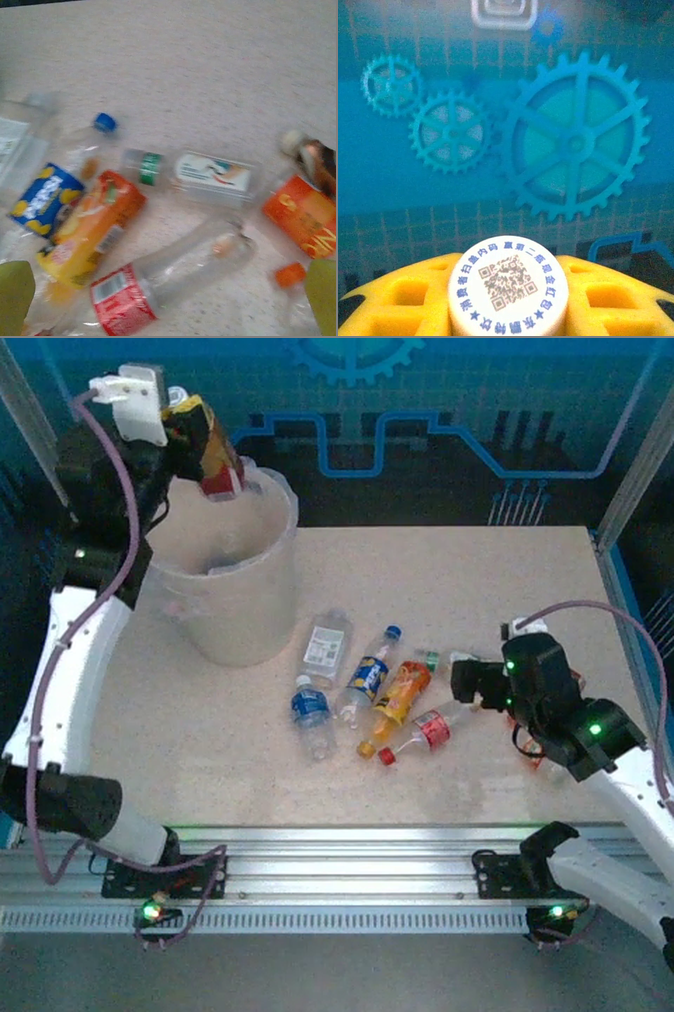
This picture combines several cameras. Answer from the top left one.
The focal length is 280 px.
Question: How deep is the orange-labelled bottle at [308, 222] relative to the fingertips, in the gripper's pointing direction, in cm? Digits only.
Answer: 15

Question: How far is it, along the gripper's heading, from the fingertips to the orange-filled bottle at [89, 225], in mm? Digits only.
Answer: 165

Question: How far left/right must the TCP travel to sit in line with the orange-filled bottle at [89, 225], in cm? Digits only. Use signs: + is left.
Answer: 8

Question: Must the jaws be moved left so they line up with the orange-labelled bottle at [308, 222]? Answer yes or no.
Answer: no

